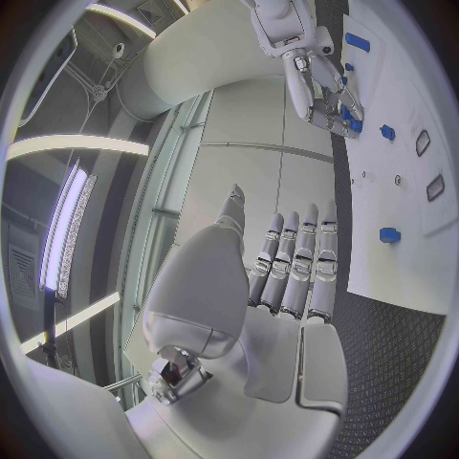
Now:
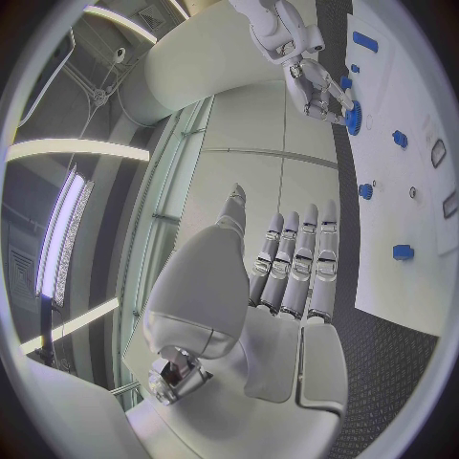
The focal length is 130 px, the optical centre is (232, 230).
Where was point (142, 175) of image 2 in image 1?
[141, 170]
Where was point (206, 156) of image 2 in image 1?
[205, 150]
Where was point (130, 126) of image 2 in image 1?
[129, 121]
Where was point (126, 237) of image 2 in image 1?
[126, 232]
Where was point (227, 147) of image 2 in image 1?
[226, 141]
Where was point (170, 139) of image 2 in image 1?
[169, 133]
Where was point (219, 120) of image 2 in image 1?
[218, 114]
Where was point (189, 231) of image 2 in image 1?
[189, 225]
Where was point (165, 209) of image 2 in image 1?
[165, 204]
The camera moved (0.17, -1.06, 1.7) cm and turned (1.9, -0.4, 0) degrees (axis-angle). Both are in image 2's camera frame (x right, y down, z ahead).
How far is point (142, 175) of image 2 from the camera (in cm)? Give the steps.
Same point in image 1: (141, 170)
Lens distortion: too large to triangulate
Depth ≈ 151.2 cm
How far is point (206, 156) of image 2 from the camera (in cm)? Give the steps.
Same point in image 1: (205, 150)
Lens distortion: too large to triangulate
Depth ≈ 137.4 cm
